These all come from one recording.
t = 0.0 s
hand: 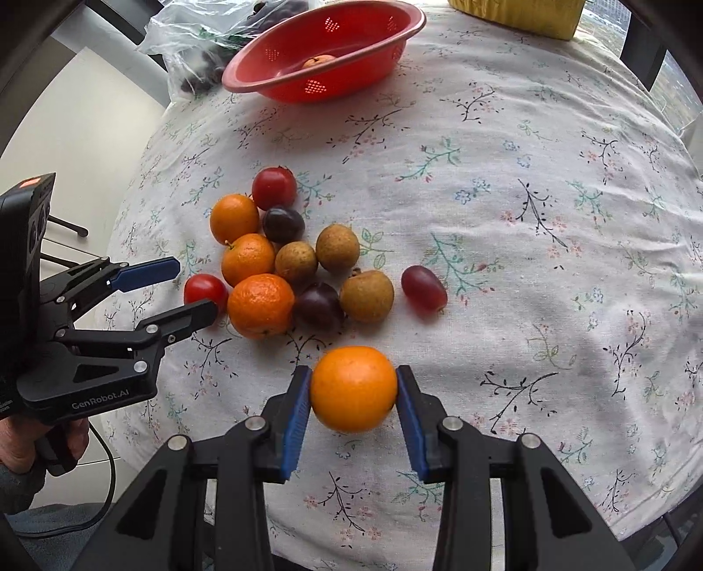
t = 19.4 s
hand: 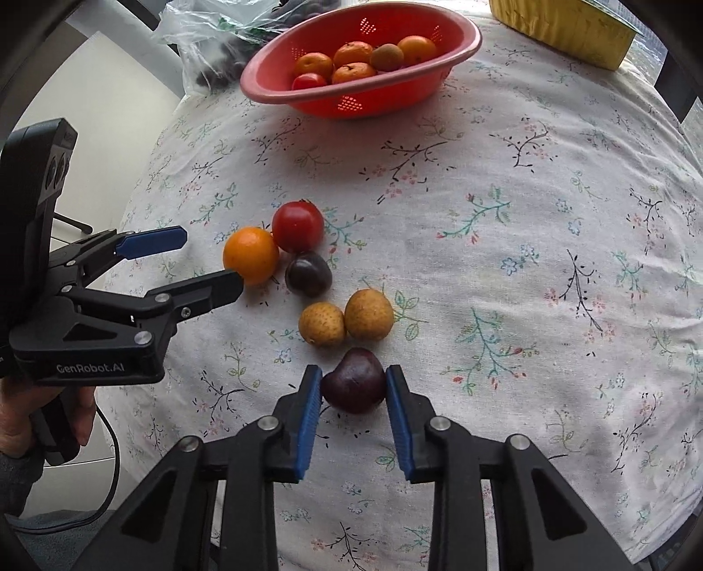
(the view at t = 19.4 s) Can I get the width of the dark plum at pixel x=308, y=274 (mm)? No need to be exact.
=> 25
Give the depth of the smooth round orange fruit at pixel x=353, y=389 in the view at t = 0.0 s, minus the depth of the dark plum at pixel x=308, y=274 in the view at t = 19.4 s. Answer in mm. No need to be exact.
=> -38
